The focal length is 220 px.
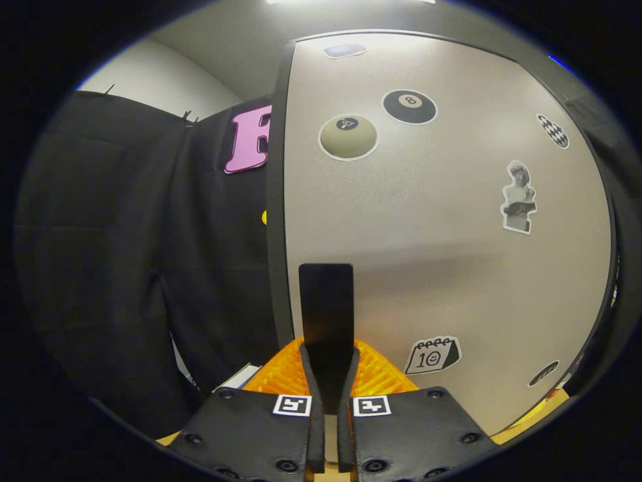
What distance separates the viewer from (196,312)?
0.746 metres

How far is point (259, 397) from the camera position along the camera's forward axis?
6.0cm

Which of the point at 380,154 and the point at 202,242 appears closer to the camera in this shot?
the point at 380,154

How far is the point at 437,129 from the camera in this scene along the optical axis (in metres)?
0.128

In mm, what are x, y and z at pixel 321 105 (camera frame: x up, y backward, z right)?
(132, -152, -2)

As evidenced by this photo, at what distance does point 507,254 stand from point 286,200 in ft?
0.553

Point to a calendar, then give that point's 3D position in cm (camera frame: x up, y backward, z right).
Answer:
(433, 355), at (-9.9, -12.8, 8.3)

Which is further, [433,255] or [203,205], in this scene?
[203,205]

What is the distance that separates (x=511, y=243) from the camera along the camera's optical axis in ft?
0.369

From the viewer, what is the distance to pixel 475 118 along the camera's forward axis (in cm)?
11.7

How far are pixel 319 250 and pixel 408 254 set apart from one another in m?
0.059

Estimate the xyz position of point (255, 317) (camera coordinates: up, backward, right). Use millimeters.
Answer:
(-298, -687, -230)

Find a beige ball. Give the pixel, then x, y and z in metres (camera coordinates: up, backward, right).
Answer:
[348,136], at (0.089, -0.145, 0.019)

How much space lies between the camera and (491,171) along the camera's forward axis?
0.381 ft

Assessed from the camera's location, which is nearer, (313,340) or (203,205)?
(313,340)

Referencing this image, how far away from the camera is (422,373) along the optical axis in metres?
0.129

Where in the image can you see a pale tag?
(344, 50)

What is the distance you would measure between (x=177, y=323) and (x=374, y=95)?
1.025 metres

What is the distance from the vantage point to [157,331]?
0.632 metres

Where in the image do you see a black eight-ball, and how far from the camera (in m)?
(409,106), 0.133 m

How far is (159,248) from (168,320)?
34.7cm
